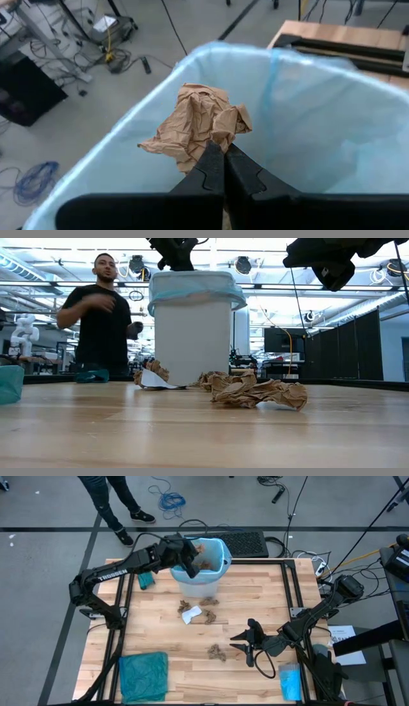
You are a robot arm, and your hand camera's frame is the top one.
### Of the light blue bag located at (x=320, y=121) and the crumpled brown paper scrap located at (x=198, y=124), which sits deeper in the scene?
the light blue bag

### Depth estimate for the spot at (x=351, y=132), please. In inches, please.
roughly 6.4 in

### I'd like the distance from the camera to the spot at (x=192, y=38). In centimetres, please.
roughly 230.0 cm

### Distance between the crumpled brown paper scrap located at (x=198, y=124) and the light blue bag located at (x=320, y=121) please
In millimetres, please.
roughly 122 mm

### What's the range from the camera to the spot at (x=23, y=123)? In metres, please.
roughly 1.979 m

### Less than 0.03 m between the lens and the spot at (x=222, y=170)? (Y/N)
N

